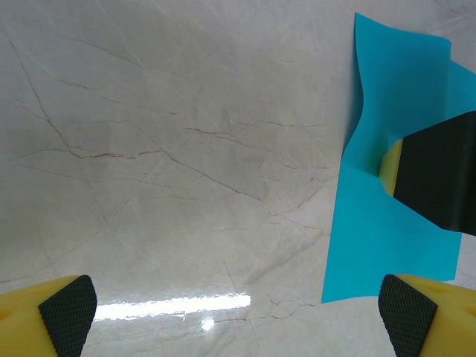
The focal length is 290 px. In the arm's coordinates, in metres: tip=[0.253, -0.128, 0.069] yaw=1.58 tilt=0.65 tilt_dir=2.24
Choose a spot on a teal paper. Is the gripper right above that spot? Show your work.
Teal paper: pixel (415, 88)
Going straight down, the gripper lands at: (177, 246)
Error right in the picture ≈ 0.184 m
Error up in the picture ≈ 0.092 m
Picture right, in the arm's axes = (cos(yaw), sin(yaw)) = (cos(1.58), sin(1.58)) = (-0.009, 1.000)
Picture up, in the arm's axes = (-sin(yaw), cos(yaw)) = (-1.000, -0.009)
Move = error right × picture right + error up × picture up = 0.184 × (-0.009, 1.000) + 0.092 × (-1.000, -0.009) = (-0.094, 0.183) m
Target = tip + move = (0.253, -0.128) + (-0.094, 0.183) = (0.159, 0.055) m
Length of the move = √((-0.094)² + 0.183²) = 0.206 m
Lined up (within 0.02 m)? 0.206 ≥ 0.02, so no
